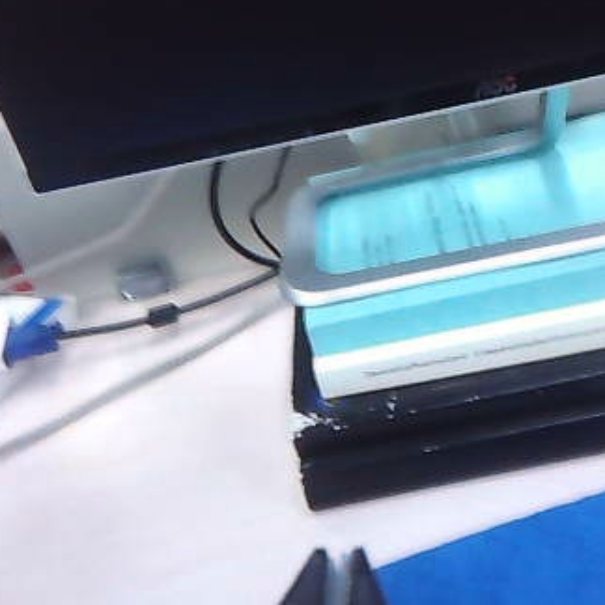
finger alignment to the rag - right by 3.1 inches, then down by 10.6 inches
